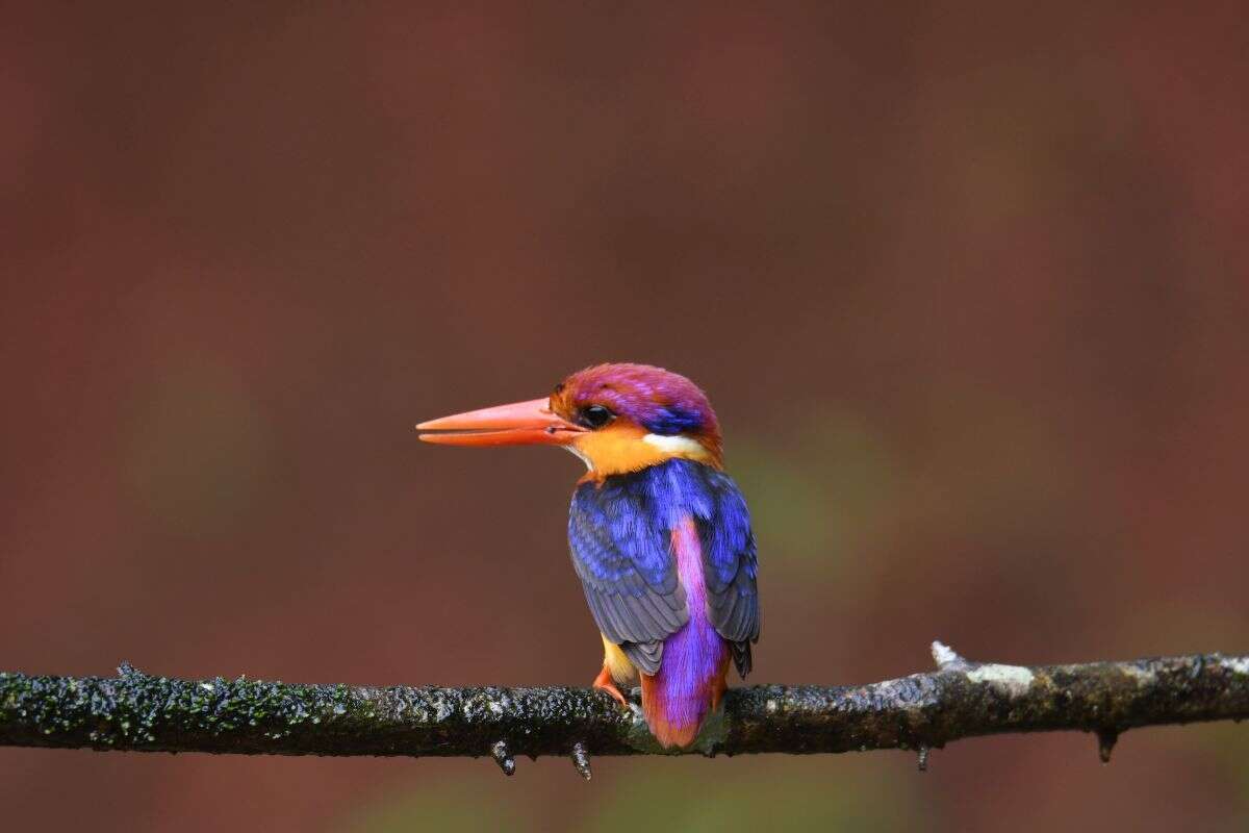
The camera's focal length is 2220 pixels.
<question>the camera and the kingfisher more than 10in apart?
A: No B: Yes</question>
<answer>B: Yes</answer>
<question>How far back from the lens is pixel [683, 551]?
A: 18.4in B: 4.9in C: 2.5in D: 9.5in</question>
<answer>A: 18.4in</answer>
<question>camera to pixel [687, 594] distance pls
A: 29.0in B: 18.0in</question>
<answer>B: 18.0in</answer>
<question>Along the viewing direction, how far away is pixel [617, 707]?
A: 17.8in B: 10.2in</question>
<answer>A: 17.8in</answer>
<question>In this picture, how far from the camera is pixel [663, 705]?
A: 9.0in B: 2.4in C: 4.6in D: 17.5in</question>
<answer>D: 17.5in</answer>
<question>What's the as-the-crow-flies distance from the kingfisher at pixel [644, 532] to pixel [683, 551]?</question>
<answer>0.4in.</answer>
